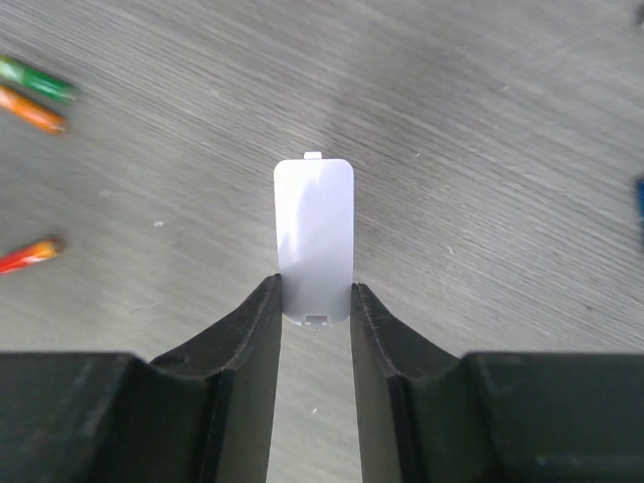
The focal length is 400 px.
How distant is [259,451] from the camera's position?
0.087 meters

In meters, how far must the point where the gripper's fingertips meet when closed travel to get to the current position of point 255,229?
0.077

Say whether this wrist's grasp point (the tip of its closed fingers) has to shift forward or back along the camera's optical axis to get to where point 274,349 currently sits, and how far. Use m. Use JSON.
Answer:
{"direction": "back", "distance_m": 0.037}

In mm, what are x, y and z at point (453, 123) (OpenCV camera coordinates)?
(62, -56, 188)

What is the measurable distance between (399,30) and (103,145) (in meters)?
0.163

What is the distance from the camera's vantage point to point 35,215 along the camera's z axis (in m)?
0.227

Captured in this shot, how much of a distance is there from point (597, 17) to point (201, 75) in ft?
0.597

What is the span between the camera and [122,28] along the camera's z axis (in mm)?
193

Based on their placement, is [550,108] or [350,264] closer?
[350,264]

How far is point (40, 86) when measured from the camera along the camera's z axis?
0.196 meters

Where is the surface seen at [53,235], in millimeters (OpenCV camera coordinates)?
(-158, -3, 229)

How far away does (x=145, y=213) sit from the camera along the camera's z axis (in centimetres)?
21.8

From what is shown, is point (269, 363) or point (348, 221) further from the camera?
point (348, 221)

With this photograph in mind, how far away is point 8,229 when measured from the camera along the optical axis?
23.1 cm

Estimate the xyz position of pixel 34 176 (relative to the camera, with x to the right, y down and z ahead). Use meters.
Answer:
(-0.163, -0.037, 0.220)

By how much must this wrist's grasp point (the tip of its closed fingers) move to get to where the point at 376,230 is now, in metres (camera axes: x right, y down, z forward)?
(0.031, -0.023, 0.056)

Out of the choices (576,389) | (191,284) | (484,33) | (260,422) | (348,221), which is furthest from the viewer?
(191,284)

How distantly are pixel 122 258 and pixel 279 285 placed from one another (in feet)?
0.445

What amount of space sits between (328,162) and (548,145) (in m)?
0.120

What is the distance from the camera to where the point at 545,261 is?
0.200 m

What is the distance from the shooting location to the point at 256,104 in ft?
0.643

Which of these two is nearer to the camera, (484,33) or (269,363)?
(269,363)

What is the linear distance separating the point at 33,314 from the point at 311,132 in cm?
20.9

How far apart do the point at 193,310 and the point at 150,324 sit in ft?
0.101

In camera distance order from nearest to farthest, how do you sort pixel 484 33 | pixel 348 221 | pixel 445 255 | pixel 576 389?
pixel 576 389
pixel 348 221
pixel 484 33
pixel 445 255

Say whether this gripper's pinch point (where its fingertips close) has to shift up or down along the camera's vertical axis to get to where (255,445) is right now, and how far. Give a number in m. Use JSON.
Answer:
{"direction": "down", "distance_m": 0.024}

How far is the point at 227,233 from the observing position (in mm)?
216
